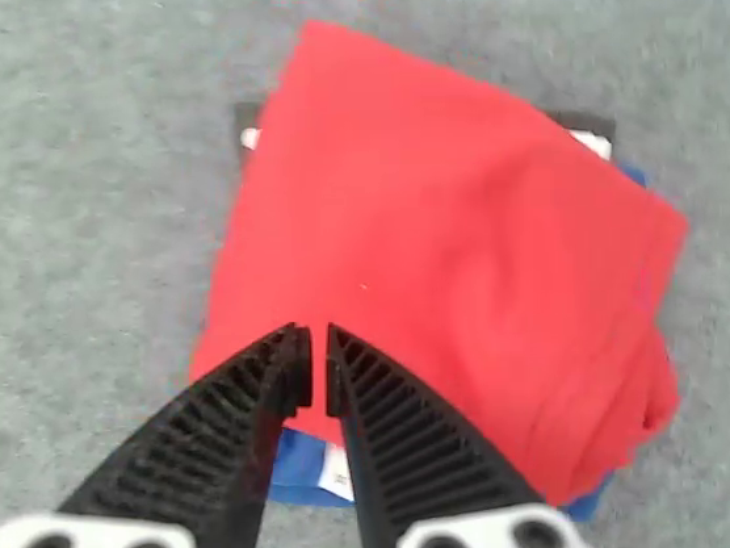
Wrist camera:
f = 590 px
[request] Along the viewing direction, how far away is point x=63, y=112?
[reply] Looking through the camera, point x=63, y=112 is about 26.8cm away.
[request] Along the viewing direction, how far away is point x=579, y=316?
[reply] The depth of point x=579, y=316 is 20.9cm.
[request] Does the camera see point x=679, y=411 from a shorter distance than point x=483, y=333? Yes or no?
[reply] no
